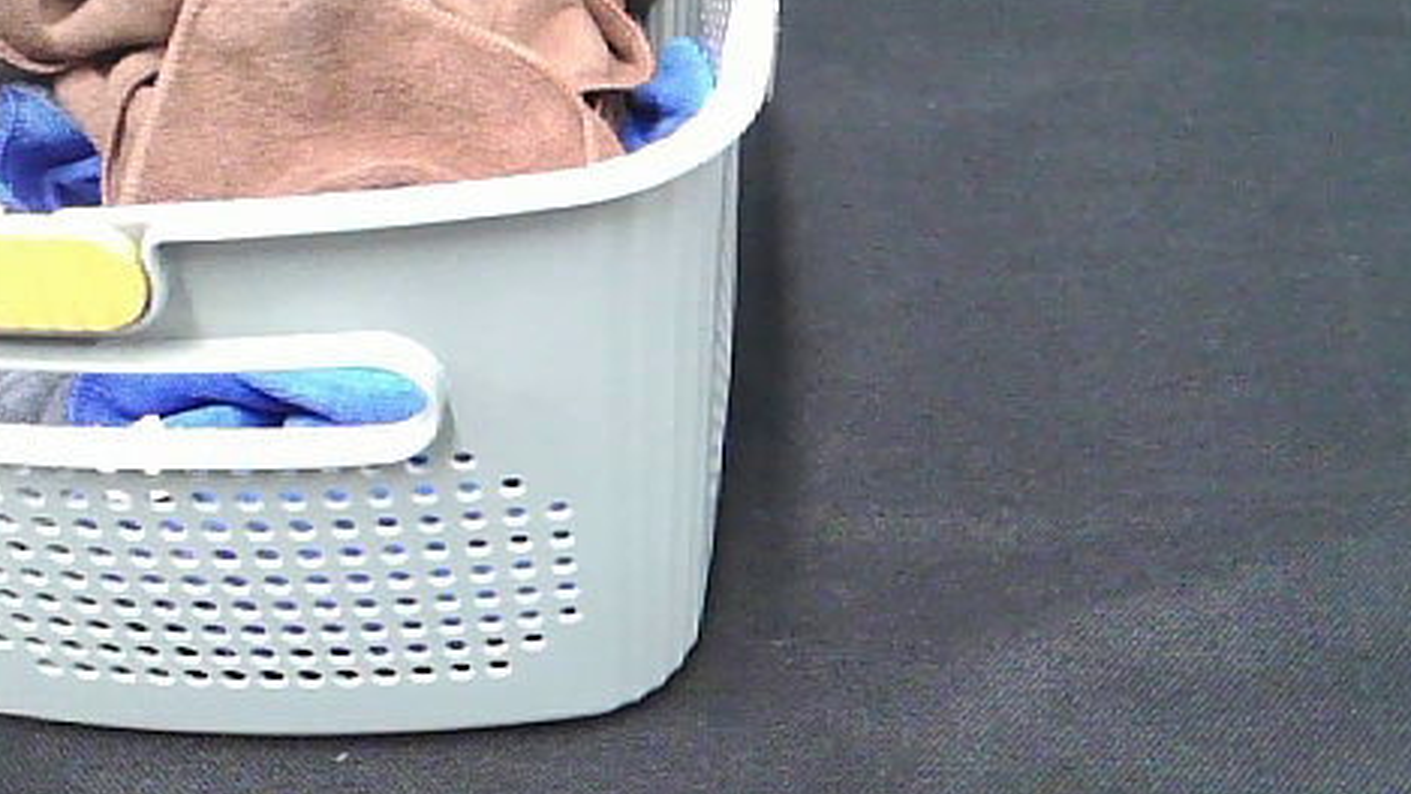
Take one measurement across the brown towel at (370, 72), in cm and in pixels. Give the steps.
Real span ≈ 21.2 cm
Opposite edges: (1, 72), (651, 72)
Apparent span = 651 - 1 = 650 px
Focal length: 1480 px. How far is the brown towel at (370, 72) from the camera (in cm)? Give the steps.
Depth = focal length * real span / apparent span = 1480 * 21.2 / 650 = 48.3 cm
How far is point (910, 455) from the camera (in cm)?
50.0
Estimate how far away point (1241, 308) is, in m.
0.542
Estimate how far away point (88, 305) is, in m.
0.286
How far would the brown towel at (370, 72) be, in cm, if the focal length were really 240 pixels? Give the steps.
Depth = focal length * real span / apparent span = 240 * 21.2 / 650 = 7.8 cm
